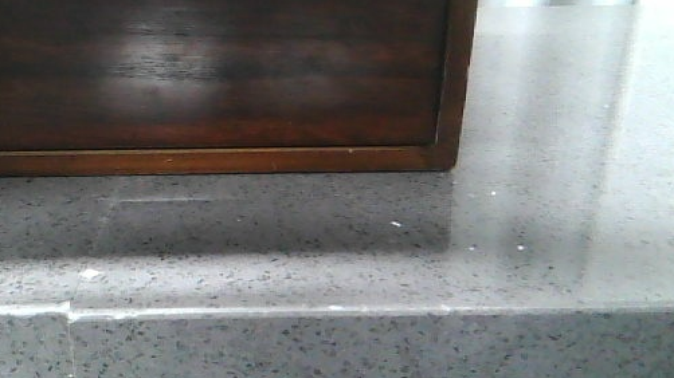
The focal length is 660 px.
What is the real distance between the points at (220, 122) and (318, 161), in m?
0.055
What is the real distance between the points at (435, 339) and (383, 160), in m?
0.123
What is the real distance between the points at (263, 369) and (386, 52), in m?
0.166
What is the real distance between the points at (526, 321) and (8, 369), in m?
0.192
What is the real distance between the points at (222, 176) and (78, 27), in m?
0.102
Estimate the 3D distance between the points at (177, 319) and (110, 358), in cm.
3.0
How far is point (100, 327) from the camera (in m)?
0.237
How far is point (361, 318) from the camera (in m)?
0.237
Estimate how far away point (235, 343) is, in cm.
24.1
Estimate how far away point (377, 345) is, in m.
0.242
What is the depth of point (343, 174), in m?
0.344
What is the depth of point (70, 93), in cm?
32.9
